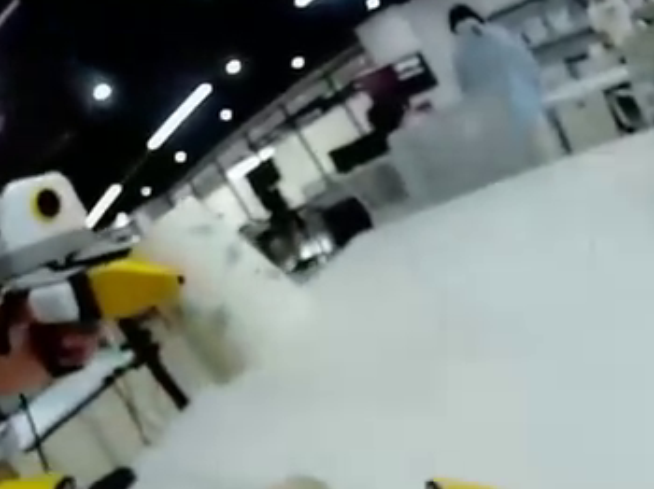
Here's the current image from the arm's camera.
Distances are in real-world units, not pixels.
<question>How far is pixel <85, 280> located from pixel <529, 484>?</question>
<answer>distance from pixel <85, 280> to pixel <529, 484> is roughly 31.9 centimeters</answer>
<question>Tell me how far into the scene pixel <529, 484> sits, measured from the camera.</question>
<answer>From where the picture was taken, pixel <529, 484> is about 22.4 centimeters away.</answer>
<question>How distant is pixel <215, 155> from pixel <109, 409>?</question>
<answer>Measured point to point, pixel <109, 409> and pixel <215, 155> are 557.2 centimeters apart.</answer>
<question>Which lies at a shorter distance from the camera: pixel <109, 409> or pixel <85, 280>?</question>
<answer>Looking at pixel <109, 409> and pixel <85, 280>, the camera sits closer to pixel <85, 280>.</answer>
<question>Depth reading at pixel <215, 155>?</question>
<answer>The estimated depth of pixel <215, 155> from the camera is 572.6 centimeters.</answer>
